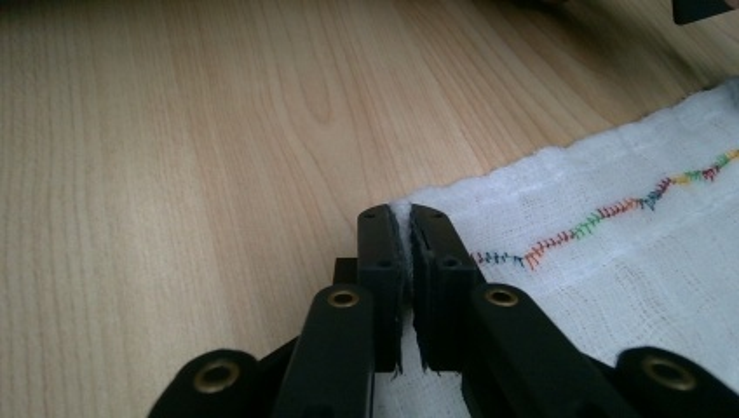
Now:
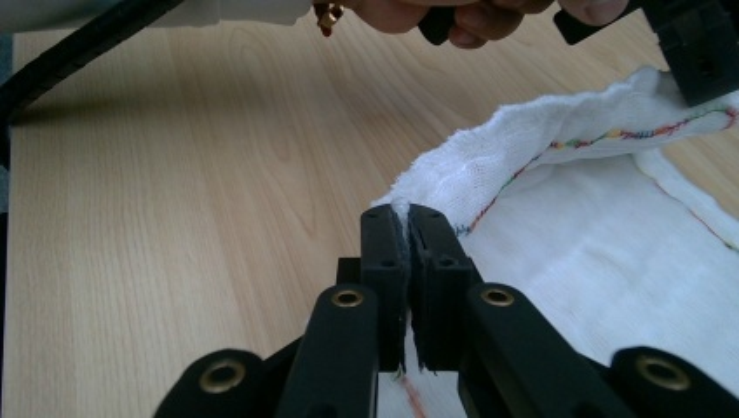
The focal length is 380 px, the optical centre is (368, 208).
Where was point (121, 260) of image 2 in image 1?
[38, 290]
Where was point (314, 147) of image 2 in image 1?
[369, 101]
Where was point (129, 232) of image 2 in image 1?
[58, 237]
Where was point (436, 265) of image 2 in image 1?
on the gripper
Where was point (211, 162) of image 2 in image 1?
[205, 118]
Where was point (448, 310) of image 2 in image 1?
on the gripper
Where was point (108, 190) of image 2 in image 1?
[27, 158]
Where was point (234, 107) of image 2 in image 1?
[244, 28]
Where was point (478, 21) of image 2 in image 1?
out of view
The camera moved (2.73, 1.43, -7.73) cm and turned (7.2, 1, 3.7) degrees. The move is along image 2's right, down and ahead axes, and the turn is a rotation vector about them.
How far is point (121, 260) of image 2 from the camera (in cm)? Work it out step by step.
Match in image 1: (38, 290)
Lens distortion: small
With the camera's turn undone = (38, 290) rotated by (-7.2, -1, -3.7) degrees = (20, 366)
Disparity in y = 366 - 260 = 106 px
Pixels from centre = 366 - 208 = 158 px
Depth = (focal length * move down - pixels from centre * move ahead) / disparity = (380 * 1.43 - 158 * (-7.73)) / 106 = (543.4 - (-1221.34)) / 106 = 1764.74 / 106 = 16.6 cm
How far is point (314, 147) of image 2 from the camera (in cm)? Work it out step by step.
Match in image 1: (369, 101)
Lens distortion: small
With the camera's turn undone = (369, 101) rotated by (-7.2, -1, -3.7) degrees = (357, 151)
Disparity in x = 357 - 314 = 43 px
Pixels from centre = 357 - 368 = -11 px
Depth = (focal length * move right - pixels from centre * move ahead) / disparity = (380 * 2.73 - (-11) * (-7.73)) / 43 = (1037.4 - 85.03) / 43 = 952.37 / 43 = 22.1 cm
